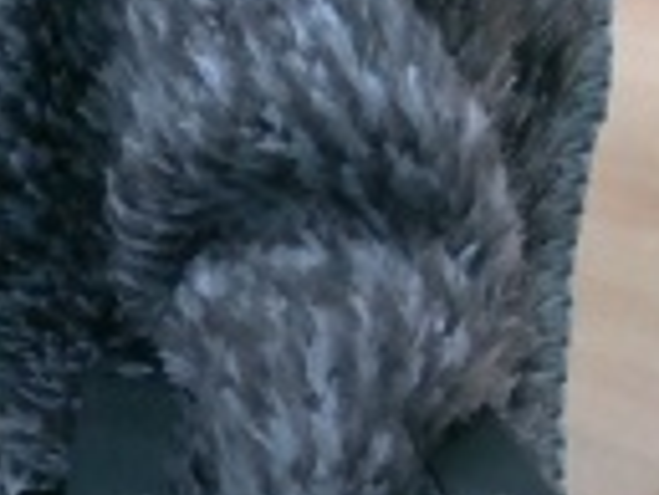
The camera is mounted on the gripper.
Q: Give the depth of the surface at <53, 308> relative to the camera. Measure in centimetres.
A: 9.6 cm
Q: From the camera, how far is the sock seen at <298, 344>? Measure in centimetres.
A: 8.3 cm
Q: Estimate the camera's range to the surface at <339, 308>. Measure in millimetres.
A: 84 mm
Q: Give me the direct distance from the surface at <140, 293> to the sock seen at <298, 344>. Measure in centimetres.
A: 1.7 cm
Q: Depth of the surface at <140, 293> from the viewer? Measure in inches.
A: 3.6 in
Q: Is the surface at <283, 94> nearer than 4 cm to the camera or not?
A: no
